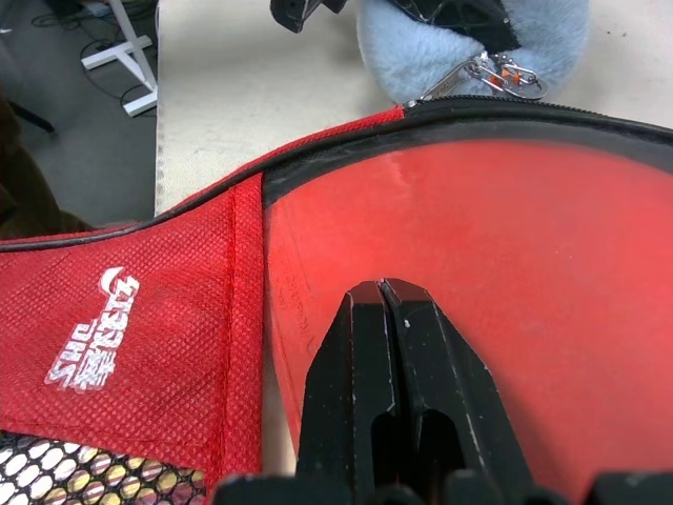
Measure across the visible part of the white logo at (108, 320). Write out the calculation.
True size ≈ 3.1 cm
Opposite edges: (72, 386), (132, 278)
Apparent size = sqrt((132 - 72)^2 + (386 - 278)^2) = 124 px
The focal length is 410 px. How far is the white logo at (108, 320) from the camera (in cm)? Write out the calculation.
Distance = focal length * true size / apparent size = 410 * 3.1 / 124 = 10.2 cm
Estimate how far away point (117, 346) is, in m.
0.10
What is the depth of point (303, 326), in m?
0.10
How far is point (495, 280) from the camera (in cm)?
10.9
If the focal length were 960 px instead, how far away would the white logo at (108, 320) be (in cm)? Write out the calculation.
Distance = focal length * true size / apparent size = 960 * 3.1 / 124 = 24.0 cm
